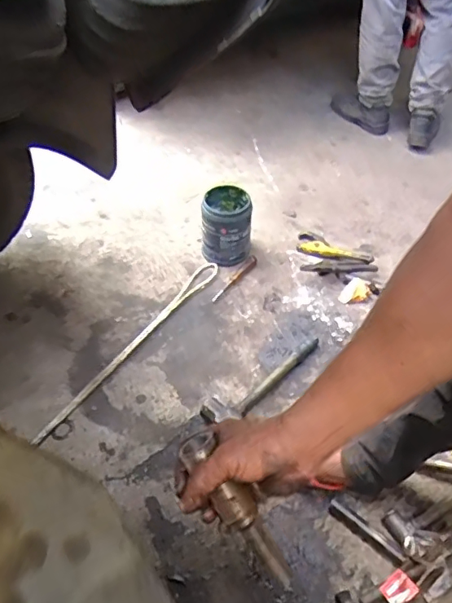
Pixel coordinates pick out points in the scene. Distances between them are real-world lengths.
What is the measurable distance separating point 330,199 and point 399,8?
0.599 m

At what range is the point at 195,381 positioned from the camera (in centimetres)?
120.1

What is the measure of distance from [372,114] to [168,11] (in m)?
1.516

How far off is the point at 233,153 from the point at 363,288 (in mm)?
681

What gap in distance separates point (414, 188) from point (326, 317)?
622 mm

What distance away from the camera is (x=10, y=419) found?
1131mm

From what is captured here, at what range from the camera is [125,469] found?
3.481 ft

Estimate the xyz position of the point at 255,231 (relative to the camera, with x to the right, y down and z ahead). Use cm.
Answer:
(8.3, -19.9, 149.4)

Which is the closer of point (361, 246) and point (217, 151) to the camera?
point (361, 246)

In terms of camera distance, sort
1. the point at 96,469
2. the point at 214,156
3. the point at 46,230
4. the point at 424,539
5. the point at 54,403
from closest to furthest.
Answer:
the point at 424,539 → the point at 96,469 → the point at 54,403 → the point at 46,230 → the point at 214,156

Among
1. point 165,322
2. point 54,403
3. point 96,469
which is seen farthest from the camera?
point 165,322

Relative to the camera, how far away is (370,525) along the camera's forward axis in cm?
98.3

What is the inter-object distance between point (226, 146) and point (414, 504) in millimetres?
1214

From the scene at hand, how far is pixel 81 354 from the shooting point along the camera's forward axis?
123.2cm

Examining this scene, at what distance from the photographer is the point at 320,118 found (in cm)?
194.9

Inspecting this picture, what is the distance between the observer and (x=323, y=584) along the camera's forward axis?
941mm

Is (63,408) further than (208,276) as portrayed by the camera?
No

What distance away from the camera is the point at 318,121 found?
1.940m

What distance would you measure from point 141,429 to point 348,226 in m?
0.831

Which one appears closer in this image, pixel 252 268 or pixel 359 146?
pixel 252 268

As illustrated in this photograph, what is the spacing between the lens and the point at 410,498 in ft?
3.368

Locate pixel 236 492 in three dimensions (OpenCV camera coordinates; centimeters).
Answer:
(1.0, 17.5, 49.5)

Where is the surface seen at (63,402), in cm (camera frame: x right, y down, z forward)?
(-35.6, 22.1, 117.8)
